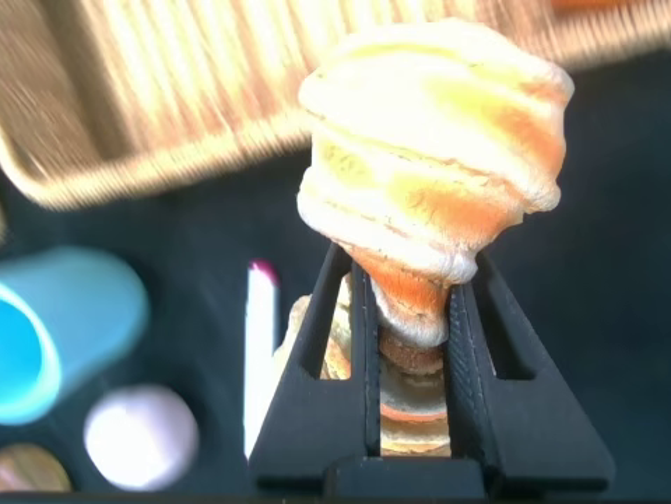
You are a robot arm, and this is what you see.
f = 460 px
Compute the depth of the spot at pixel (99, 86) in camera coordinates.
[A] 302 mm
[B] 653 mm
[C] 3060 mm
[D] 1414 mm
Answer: [A]
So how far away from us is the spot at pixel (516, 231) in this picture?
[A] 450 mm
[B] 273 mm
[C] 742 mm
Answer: [B]
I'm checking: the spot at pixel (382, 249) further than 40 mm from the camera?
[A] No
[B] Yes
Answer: [B]
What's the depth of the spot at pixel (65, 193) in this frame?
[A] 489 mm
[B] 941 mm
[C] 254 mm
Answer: [C]
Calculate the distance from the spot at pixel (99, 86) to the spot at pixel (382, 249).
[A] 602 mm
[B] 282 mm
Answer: [B]
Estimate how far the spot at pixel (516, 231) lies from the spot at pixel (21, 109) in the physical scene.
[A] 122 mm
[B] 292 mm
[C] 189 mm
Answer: [B]
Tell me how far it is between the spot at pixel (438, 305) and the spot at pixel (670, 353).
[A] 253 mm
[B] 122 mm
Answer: [A]
